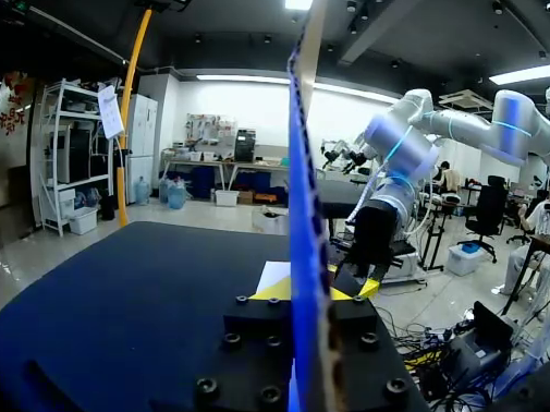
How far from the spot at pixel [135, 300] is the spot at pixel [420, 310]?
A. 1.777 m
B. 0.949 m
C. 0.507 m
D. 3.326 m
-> A.
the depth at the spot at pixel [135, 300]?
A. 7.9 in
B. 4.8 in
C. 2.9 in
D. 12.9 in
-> D.
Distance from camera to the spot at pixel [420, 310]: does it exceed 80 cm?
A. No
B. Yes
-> B.
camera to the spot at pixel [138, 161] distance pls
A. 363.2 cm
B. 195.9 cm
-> A.
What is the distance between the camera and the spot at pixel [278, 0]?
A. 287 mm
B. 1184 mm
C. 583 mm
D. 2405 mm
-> D.
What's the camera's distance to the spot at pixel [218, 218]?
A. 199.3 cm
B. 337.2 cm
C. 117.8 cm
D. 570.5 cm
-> B.
